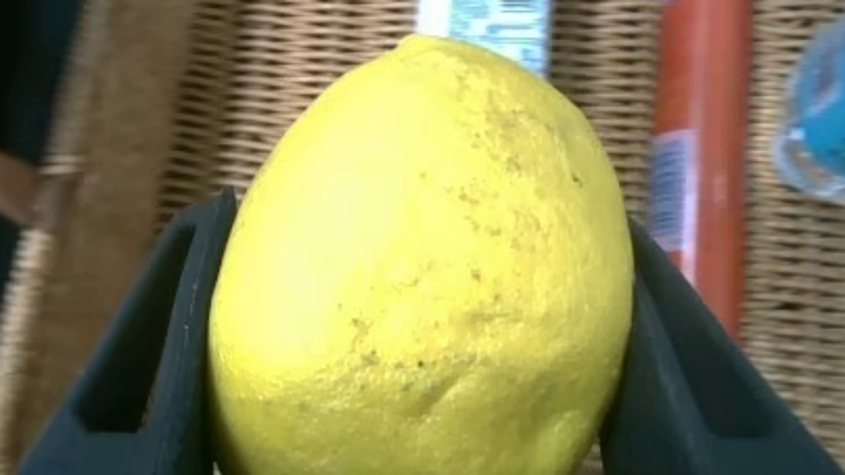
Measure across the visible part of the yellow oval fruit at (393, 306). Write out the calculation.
Actual size ≈ 6.2 cm
Edges: (222, 264), (618, 363)
Size in pixels = √((618 − 222)² + (363 − 264)²) = 408 px
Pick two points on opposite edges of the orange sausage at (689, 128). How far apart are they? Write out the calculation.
Actual size ≈ 2.8 cm
Edges: (656, 127), (746, 130)
Size in pixels = √((746 − 656)² + (130 − 127)²) = 90 px
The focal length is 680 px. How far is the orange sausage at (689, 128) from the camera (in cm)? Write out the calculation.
Depth = focal length × actual size / size in pixels = 680 × 2.8 / 90 = 21.2 cm
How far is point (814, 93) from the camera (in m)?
0.21
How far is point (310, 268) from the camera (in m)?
0.09
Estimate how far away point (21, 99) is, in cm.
28.5
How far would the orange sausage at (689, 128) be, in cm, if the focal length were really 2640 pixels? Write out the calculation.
Depth = focal length × actual size / size in pixels = 2640 × 2.8 / 90 = 82.1 cm
